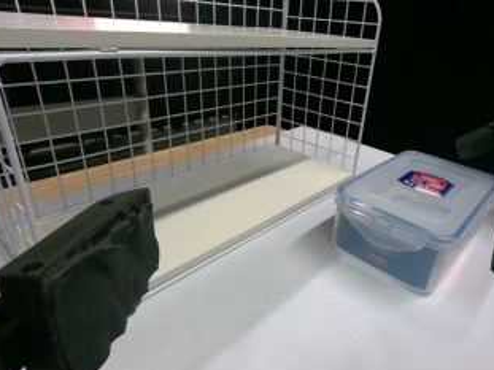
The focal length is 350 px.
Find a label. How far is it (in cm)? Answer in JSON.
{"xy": [424, 181], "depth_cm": 38.0}
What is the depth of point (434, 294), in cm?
31.7
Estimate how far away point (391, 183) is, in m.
0.372
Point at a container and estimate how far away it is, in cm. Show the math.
Position in the image: (412, 207)
Edge pixels: (354, 178), (465, 240)
Size in pixels = √((465 − 354)² + (240 − 178)²) = 127 px
True size ≈ 12.6 cm
Distance from the camera = focal length × true size ÷ size in pixels = 350 × 12.6 ÷ 127 = 34.7 cm
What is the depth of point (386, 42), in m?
0.749
